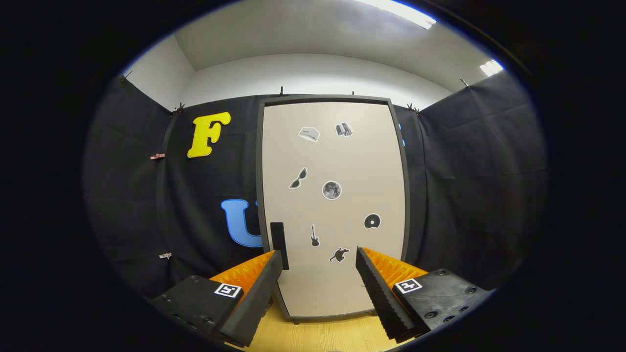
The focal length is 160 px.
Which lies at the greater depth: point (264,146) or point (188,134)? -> point (188,134)
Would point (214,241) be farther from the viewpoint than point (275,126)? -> Yes.
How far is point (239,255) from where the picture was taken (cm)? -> 70.7
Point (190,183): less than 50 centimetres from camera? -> No.
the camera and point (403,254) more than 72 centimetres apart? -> No.
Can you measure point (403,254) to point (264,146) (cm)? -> 48.6
